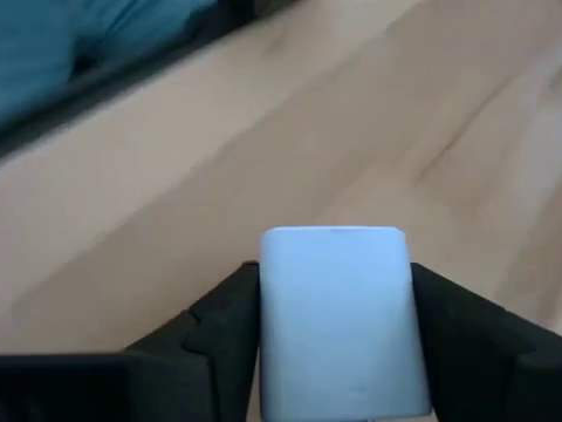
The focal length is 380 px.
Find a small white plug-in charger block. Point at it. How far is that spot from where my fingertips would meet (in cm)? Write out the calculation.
Where the fingertips would meet: at (330, 278), depth ≈ 10.9 cm
Small white plug-in charger block: at (343, 368), depth ≈ 8.3 cm
Ahead = object depth − fingertip depth = 8.3 − 10.9 = -2.6 cm
Right of the fingertips ≈ 0.0 cm
Down from the fingertips ≈ 1.5 cm
Distance = √(ahead² + right² + down²) = √((-2.6)² + 0.0² + 1.5²) = 3.0 cm
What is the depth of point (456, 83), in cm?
20.9
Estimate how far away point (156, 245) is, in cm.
13.0
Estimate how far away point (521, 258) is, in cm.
16.0
